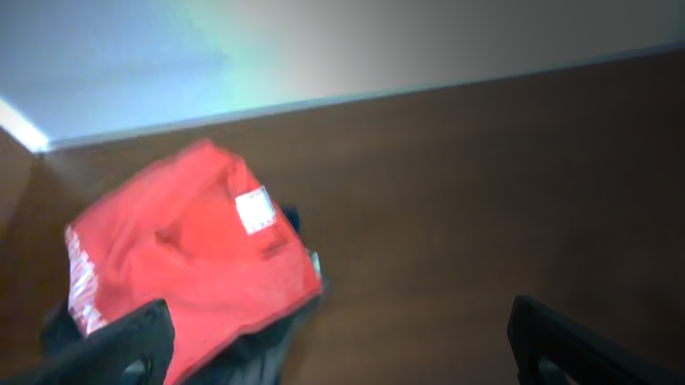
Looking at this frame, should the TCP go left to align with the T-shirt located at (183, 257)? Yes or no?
Yes
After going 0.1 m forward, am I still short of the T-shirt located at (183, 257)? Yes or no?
Yes
